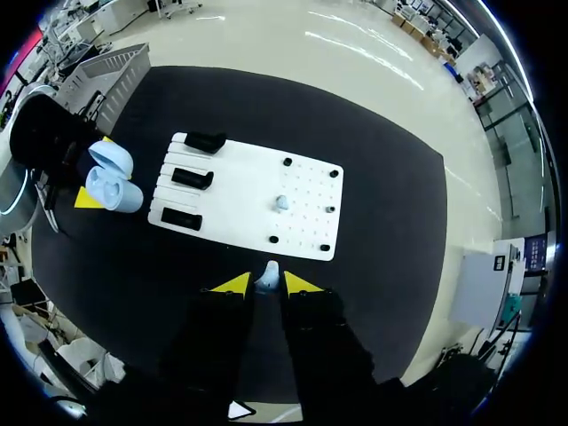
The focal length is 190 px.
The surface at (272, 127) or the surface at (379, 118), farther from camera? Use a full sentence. Depth comparison of the surface at (272, 127) and the surface at (379, 118): the farther is the surface at (379, 118).
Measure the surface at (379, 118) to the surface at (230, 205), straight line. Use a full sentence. The 3D distance between the surface at (379, 118) and the surface at (230, 205) comes to 383 millimeters.
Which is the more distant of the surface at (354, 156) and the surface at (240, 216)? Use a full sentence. In terms of distance to the camera, between the surface at (354, 156) and the surface at (240, 216) the larger belongs to the surface at (354, 156).
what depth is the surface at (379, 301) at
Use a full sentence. From the lens, the surface at (379, 301) is about 289 millimeters away.
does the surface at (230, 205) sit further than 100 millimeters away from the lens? yes
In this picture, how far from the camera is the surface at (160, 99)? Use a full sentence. The estimated depth of the surface at (160, 99) from the camera is 284 millimeters.
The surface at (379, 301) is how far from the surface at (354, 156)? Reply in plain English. Straight-line distance, the surface at (354, 156) to the surface at (379, 301): 285 millimeters.
